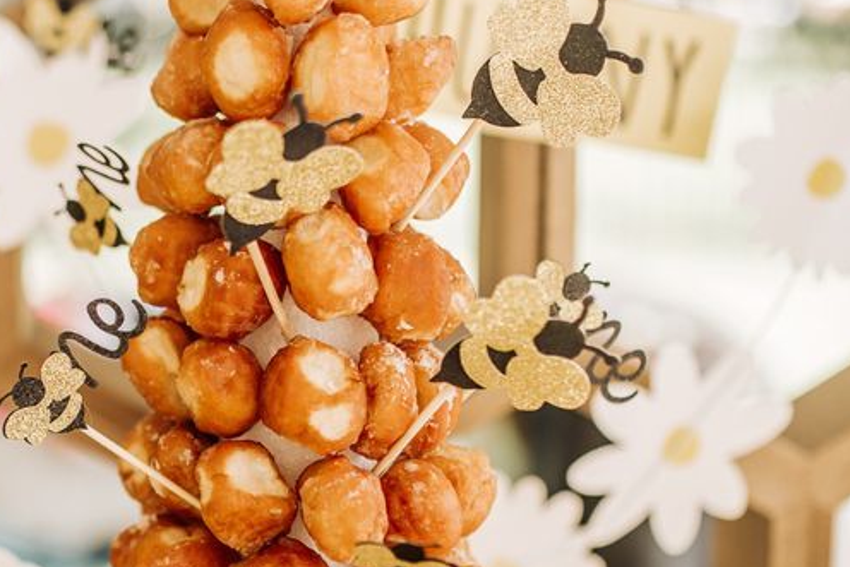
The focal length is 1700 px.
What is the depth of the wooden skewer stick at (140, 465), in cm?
77.1
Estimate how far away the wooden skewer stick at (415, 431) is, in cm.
75.7
